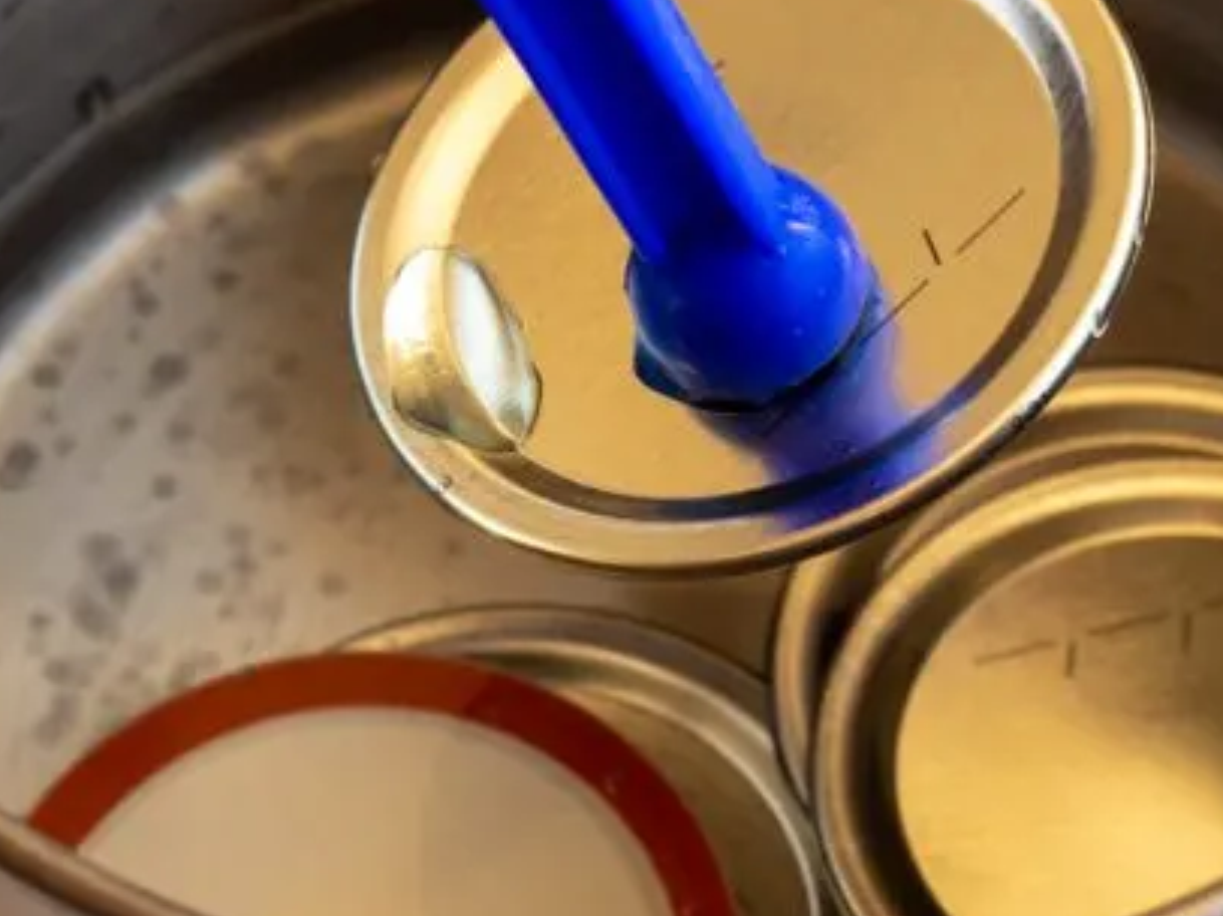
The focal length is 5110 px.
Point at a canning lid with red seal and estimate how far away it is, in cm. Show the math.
Pixel: (414, 830)
Endpoints: (67, 769), (736, 905)
Size in the image = √((736 − 67)² + (905 − 769)²) = 683 px
True size ≈ 6.2 cm
Distance = focal length × true size ÷ size in the image = 5110 × 6.2 ÷ 683 = 46.4 cm
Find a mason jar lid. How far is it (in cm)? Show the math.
Pixel: (832, 100)
Endpoints: (402, 450), (1119, 31)
Size in the image = √((1119 − 402)² + (450 − 31)²) = 830 px
True size ≈ 7.3 cm
Distance = focal length × true size ÷ size in the image = 5110 × 7.3 ÷ 830 = 44.9 cm
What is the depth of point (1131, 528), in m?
0.495
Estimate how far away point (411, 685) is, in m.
0.473
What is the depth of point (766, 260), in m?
0.423
